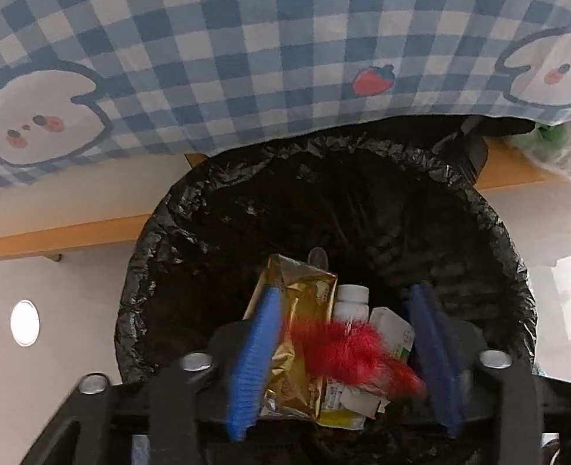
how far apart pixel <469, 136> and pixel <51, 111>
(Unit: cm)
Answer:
It comes to 34.8 cm.
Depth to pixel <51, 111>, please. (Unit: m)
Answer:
The depth is 0.159 m.
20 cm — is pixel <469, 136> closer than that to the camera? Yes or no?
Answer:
no
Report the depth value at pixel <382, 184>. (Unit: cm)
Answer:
27.1 cm.
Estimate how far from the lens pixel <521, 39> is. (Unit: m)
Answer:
Close to 0.136 m.
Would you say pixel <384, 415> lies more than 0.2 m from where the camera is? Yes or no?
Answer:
yes
